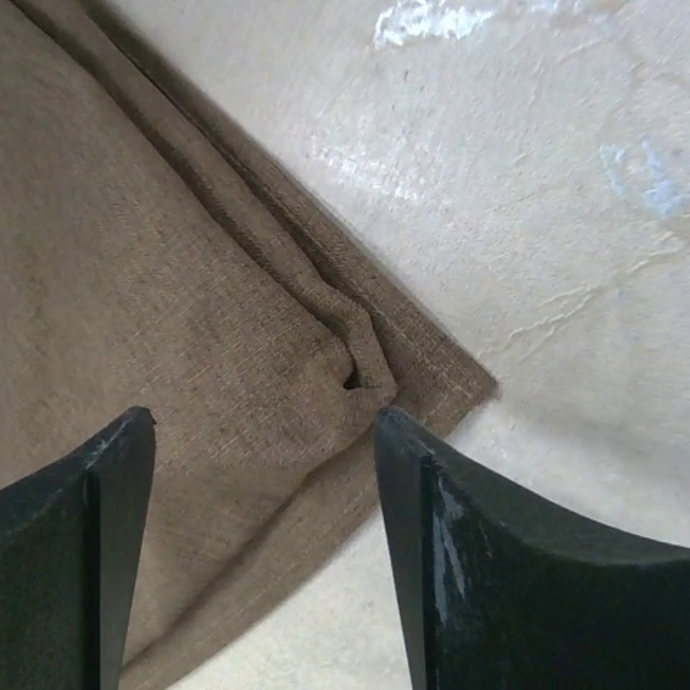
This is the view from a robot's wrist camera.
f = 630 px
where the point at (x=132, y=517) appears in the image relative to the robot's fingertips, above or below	Below.
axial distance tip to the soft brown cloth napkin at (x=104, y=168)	10 centimetres.
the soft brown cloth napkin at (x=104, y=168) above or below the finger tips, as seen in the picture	Above.
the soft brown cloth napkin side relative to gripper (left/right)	Left.
